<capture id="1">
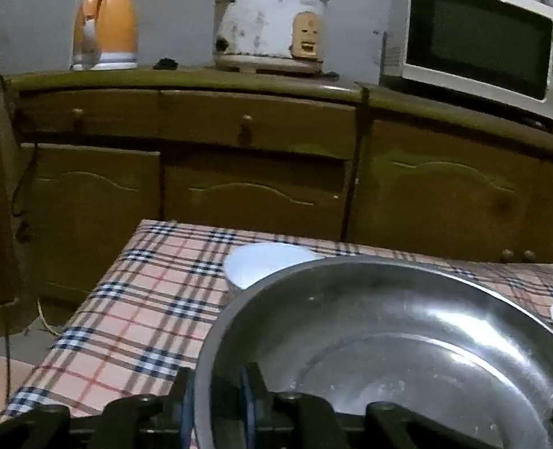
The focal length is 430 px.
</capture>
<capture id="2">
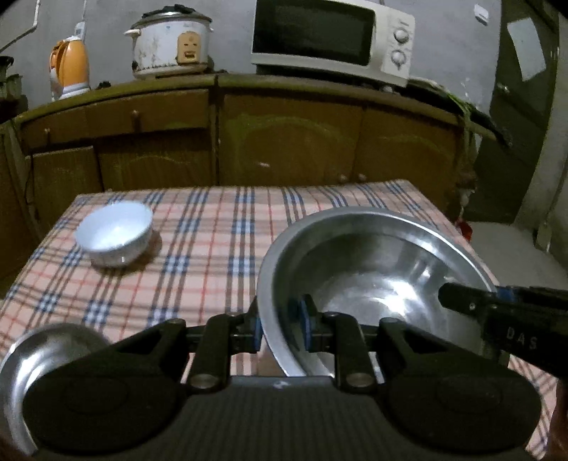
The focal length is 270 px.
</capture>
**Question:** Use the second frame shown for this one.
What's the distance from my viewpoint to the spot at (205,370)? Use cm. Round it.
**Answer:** It's 7 cm away.

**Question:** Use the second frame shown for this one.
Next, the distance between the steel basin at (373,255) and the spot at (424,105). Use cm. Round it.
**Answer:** Somewhere around 65 cm.

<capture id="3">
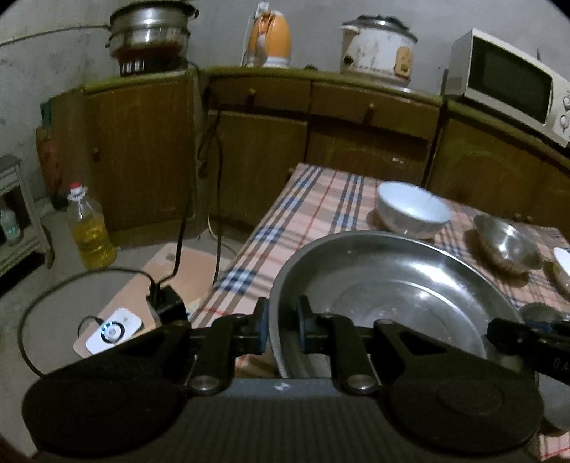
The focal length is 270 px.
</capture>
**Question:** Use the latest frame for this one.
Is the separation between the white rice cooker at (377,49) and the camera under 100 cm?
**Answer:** Yes.

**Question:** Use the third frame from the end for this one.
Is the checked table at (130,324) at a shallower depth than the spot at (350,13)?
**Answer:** Yes.

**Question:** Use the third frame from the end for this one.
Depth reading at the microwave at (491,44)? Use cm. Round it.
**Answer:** 76 cm or so.

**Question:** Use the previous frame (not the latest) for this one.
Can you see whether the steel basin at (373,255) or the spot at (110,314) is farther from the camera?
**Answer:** The farther one is the spot at (110,314).

